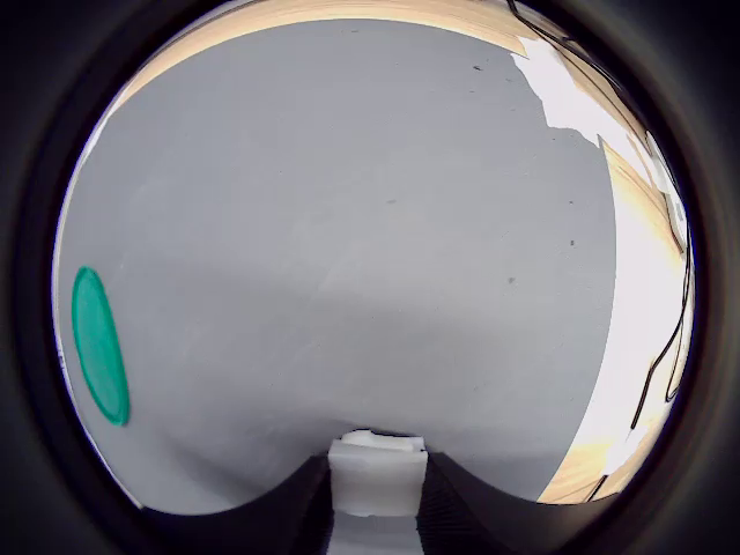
Checking: how far is the point near (x=377, y=473) from the surface at (x=422, y=293)? [cm] From the point near (x=377, y=473) to the surface at (x=422, y=293) it is 4.7cm.
Please estimate how far the surface at (x=296, y=405) lies from the surface at (x=265, y=246). [cm] The vector from the surface at (x=296, y=405) to the surface at (x=265, y=246) has a length of 4.3cm.
How far into the scene is the surface at (x=213, y=266), counting from the camera? [cm] The camera's distance to the surface at (x=213, y=266) comes out to 8.2cm.
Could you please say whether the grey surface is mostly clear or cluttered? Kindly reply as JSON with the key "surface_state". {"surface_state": "mostly clear"}
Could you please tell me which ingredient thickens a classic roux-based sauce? Flour, cooked with fat.
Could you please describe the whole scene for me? A fisheye view looks down on a broad, plain grey surface, with a flat green rounded object near the left edge. Light wood, bright white patches and some dark cables show around the right side. A white gripper part is visible at the bottom centre.
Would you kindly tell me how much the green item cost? I'm sorry, but the photo can't tell me its price.
